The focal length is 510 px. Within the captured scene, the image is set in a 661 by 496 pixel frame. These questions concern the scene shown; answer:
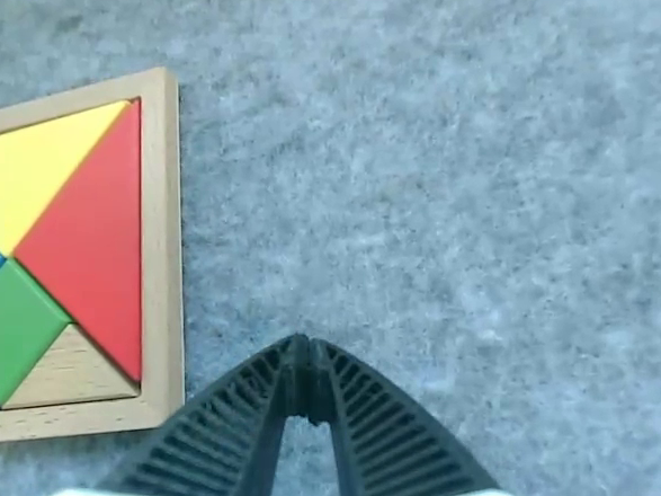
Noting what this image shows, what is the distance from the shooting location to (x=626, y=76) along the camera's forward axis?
144 mm

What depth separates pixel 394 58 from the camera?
0.167 metres

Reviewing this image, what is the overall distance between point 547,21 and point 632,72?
30 mm

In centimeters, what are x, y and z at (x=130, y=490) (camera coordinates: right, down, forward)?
(-3.1, 3.8, 8.0)

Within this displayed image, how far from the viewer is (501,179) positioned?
0.483 feet

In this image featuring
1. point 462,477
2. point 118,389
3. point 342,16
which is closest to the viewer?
point 462,477

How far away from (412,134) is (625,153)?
0.196ft

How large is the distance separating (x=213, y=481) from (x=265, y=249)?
8.7 cm

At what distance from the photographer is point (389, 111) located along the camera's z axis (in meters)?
0.162

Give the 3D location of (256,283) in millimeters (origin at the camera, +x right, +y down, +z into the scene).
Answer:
(-23, 11, 160)

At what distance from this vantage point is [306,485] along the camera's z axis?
0.460 feet

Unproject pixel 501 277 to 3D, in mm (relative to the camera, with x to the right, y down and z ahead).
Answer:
(48, 8, 141)

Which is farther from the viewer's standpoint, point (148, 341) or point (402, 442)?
point (148, 341)

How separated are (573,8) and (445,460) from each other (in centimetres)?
14.0

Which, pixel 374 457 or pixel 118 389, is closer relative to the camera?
pixel 374 457

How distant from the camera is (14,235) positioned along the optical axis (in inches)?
6.95

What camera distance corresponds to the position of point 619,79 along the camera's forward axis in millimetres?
145

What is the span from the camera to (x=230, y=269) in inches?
6.43

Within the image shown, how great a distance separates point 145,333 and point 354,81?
0.340 feet

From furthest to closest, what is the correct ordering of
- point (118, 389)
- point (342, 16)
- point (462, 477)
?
point (342, 16)
point (118, 389)
point (462, 477)

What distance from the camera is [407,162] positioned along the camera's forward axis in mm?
156

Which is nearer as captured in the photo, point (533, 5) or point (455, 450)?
point (455, 450)

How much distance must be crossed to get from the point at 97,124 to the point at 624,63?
6.68 inches
